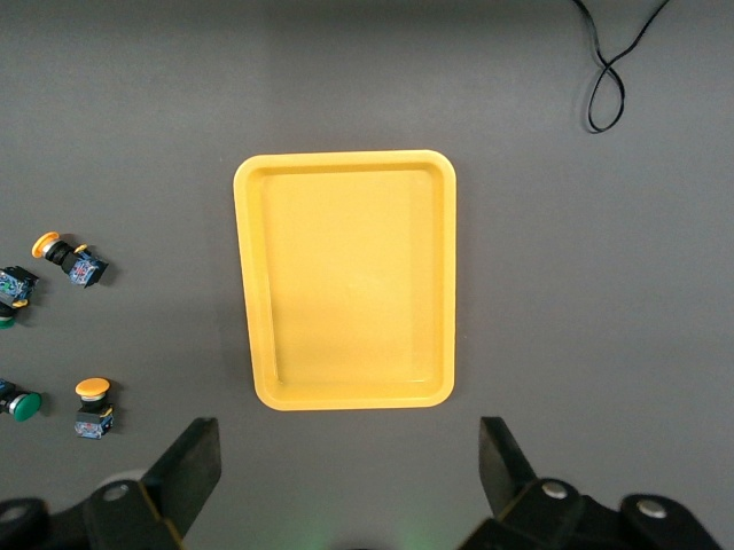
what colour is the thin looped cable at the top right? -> the looped cable is black.
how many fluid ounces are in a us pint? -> there are 16 us fluid ounces in a us pint.
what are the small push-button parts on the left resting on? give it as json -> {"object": "push-button parts", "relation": "on", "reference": "grey surface"}
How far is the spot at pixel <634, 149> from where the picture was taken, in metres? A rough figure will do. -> 0.54
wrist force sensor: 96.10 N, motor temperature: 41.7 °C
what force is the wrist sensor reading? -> 96.10 N
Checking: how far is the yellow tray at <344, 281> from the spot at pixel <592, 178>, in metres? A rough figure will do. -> 0.34
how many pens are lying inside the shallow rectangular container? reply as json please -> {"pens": 0, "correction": "there are no pens in it, the container is empty"}
